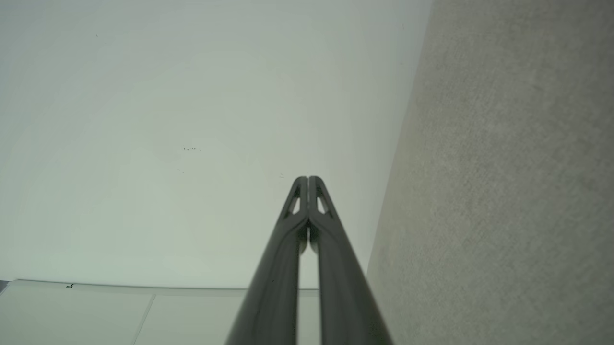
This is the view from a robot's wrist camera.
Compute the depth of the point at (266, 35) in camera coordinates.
Approximately 49 centimetres
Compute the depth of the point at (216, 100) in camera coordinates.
Approximately 56 centimetres
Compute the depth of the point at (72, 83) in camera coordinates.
Approximately 52 centimetres
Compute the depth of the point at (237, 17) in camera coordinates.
Approximately 47 centimetres
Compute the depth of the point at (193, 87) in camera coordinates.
Approximately 54 centimetres
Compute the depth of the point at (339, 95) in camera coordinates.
Approximately 54 centimetres
